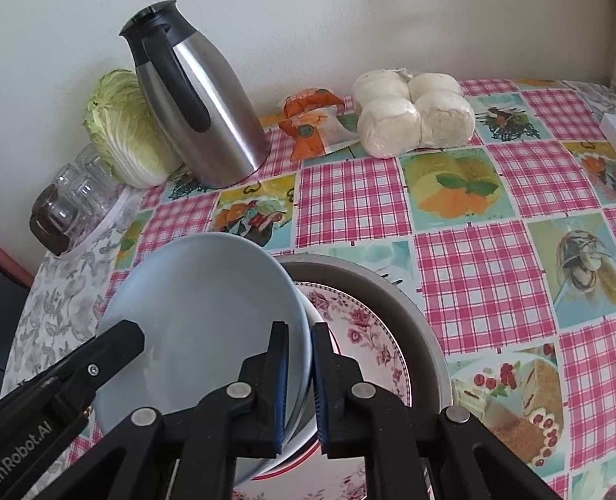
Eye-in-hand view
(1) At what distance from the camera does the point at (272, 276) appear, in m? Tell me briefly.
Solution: Close to 0.128 meters.
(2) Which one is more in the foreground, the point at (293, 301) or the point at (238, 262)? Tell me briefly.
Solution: the point at (293, 301)
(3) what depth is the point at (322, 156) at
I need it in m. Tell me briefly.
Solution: Maybe 0.402 meters.
